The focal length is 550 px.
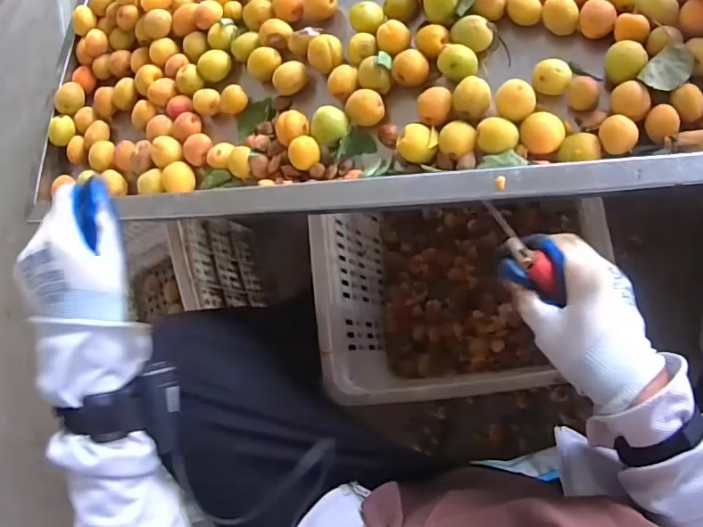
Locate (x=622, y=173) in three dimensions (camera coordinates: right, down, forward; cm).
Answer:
(21.6, -6.8, 39.5)

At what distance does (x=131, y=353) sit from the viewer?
41.0 cm

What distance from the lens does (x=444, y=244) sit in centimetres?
85.7

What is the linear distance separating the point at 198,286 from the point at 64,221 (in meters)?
0.45

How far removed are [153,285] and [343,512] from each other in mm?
751

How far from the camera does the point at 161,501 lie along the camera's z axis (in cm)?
38.9

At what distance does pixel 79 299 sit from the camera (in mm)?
359

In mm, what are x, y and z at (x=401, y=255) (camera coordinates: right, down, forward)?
(79, -12, 867)

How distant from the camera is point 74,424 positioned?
0.36 metres

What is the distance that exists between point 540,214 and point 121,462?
2.140ft

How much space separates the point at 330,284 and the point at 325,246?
50 mm

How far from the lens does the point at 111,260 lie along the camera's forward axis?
0.38 meters

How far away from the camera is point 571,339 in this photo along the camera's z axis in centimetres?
34.3

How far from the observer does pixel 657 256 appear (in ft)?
2.46

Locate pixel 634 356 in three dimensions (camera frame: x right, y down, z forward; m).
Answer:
(0.185, 0.068, 0.329)

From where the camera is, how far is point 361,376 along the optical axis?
2.411 ft
